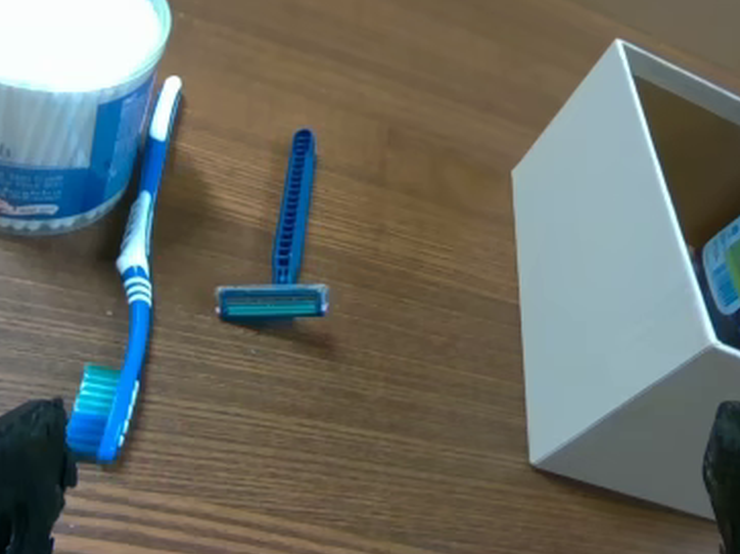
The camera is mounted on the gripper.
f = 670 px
depth to the blue toothbrush seen at (107, 395) ... 21.6 cm
distance, fingertips to the blue razor seen at (252, 303) ... 17.0 cm
the container seen at (25, 146) fingertip range ... 17.4 cm
the blue toothbrush seen at (107, 395) horizontal side vs hand ... Left
